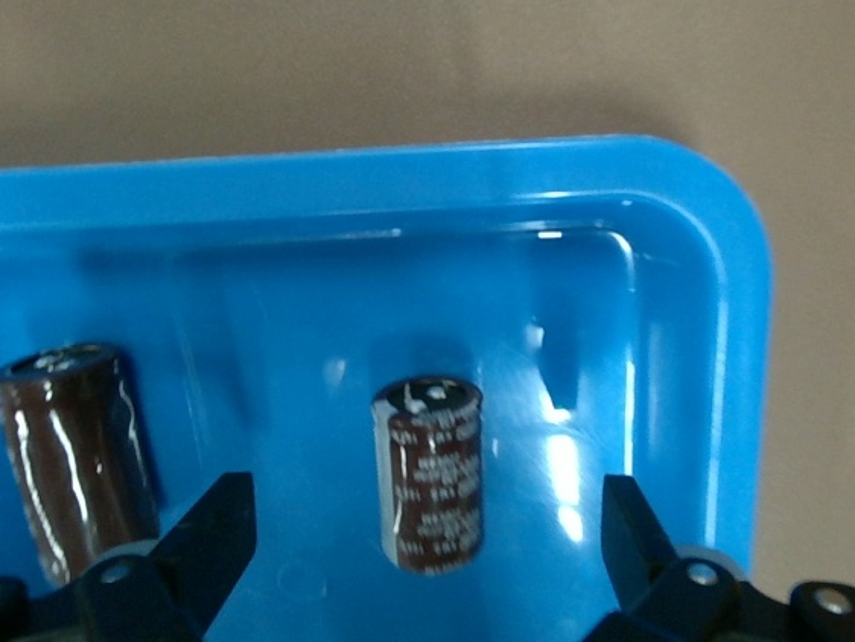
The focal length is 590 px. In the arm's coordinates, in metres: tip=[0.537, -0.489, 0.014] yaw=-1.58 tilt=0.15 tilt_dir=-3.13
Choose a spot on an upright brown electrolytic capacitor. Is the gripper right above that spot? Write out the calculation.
Upright brown electrolytic capacitor: at (431, 475)
Going straight down, the gripper lands at: (428, 506)
Offset right in the picture ~ 0.002 m
Offset up in the picture ~ 0.016 m
Picture right, in the arm's axes = (cos(yaw), sin(yaw)) = (cos(-1.58), sin(-1.58)) = (-0.009, -1.000)
Picture up, in the arm's axes = (-sin(yaw), cos(yaw)) = (1.000, -0.009)
Move = offset right * picture right + offset up * picture up = 0.002 * (-0.009, -1.000) + 0.016 * (1.000, -0.009) = (0.016, -0.002) m
Goal = tip + move = (0.537, -0.489) + (0.016, -0.002) = (0.553, -0.491) m
Length of the move = sqrt(0.016**2 + (-0.002)**2) = 0.016 m
Lined up (within 0.02 m)? 0.016 < 0.02, so yes
